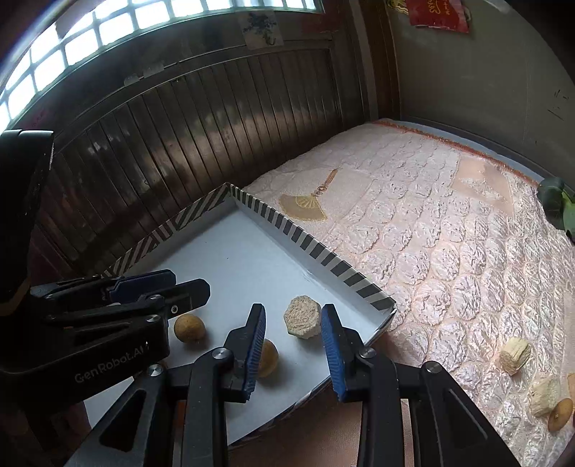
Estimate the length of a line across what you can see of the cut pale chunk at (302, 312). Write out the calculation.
Physical size: about 2.8 cm
Endpoints: (302, 295), (302, 338)
Apparent size = 338 - 295 = 43 px
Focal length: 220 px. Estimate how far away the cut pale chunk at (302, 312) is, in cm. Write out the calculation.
Depth = focal length * physical size / apparent size = 220 * 2.8 / 43 = 14.3 cm
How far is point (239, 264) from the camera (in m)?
0.203
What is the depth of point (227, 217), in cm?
25.8
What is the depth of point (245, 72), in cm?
25.9
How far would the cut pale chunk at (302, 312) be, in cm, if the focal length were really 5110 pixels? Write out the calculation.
Depth = focal length * physical size / apparent size = 5110 * 2.8 / 43 = 332.7 cm
